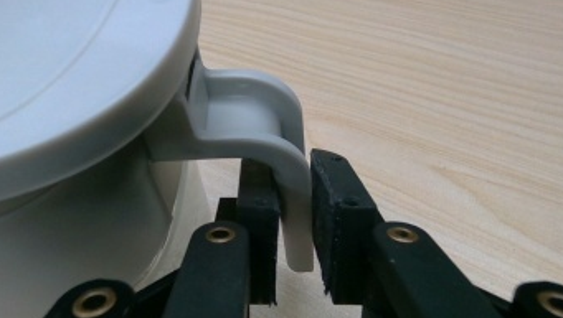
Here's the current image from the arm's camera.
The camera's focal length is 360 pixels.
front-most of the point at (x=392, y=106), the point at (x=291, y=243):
the point at (x=291, y=243)
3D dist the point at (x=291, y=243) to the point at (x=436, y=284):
53 mm
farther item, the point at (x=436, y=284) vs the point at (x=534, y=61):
the point at (x=534, y=61)
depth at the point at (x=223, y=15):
279 mm
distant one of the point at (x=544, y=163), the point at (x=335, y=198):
the point at (x=544, y=163)
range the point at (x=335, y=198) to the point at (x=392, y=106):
146 mm
